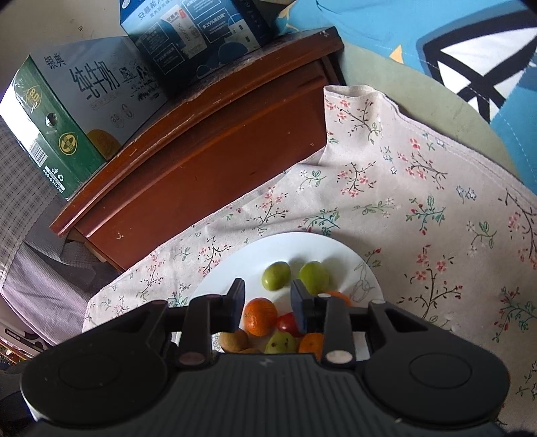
- Could you tell me the width of the green fruit at <275, 275> (cm)? Tell me briefly.
- About 2.8 cm across.
- Which is nearer to us in this shot, the plate at <228, 269> or the green fruit at <275, 275>? Answer in a sentence.
- It's the green fruit.
